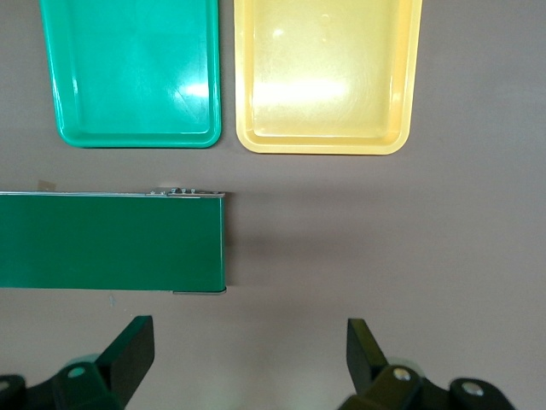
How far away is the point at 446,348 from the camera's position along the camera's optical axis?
61.6cm

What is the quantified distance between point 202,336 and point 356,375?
53.8cm

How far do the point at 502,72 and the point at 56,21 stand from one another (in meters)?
0.68

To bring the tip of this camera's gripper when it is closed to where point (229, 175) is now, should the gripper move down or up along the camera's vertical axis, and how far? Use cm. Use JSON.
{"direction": "up", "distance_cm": 11.1}

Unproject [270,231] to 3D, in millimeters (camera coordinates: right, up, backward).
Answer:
(-7, -44, -567)

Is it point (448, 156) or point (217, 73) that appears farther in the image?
point (448, 156)

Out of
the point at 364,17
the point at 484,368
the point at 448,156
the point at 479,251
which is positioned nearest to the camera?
the point at 364,17

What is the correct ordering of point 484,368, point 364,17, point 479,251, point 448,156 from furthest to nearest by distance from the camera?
point 484,368 → point 479,251 → point 448,156 → point 364,17

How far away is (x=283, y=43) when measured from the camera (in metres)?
0.50

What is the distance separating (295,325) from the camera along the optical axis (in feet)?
1.99

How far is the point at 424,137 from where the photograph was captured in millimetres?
532

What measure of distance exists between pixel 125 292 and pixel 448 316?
58.9 cm

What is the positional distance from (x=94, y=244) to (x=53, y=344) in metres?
0.27

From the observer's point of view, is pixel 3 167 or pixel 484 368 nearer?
pixel 3 167

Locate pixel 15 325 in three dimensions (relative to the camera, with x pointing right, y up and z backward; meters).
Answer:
(-0.480, -0.219, -0.606)

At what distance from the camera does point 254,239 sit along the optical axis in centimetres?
57.0

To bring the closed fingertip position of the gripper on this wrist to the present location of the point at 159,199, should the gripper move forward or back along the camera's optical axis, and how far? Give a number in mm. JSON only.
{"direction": "forward", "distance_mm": 319}

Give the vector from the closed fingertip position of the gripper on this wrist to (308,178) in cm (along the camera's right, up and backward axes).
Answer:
(6.6, 10.5, -38.4)

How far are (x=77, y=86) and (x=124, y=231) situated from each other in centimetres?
24.3

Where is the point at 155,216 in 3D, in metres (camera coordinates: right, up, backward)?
(-0.177, -0.015, -0.489)

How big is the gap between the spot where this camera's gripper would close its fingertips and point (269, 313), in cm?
45.7

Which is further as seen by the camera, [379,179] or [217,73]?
[379,179]

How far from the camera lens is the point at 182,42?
0.50 m

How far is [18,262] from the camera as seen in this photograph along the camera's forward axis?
0.50 m

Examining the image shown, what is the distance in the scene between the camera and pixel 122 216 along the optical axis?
0.49 m

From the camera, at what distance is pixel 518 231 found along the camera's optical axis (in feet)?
1.86

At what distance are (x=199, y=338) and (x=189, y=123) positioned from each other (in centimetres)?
38.8
